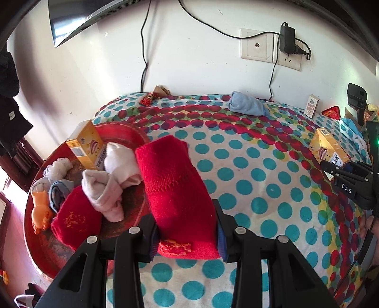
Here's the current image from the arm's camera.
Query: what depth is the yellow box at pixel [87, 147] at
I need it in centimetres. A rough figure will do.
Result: 19
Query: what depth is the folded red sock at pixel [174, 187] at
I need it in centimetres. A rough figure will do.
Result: 8
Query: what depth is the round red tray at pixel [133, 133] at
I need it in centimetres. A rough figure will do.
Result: 25
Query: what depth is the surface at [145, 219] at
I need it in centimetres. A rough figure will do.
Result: 9
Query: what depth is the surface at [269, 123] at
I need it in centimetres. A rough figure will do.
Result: 28
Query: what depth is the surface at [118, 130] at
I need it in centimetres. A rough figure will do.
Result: 27
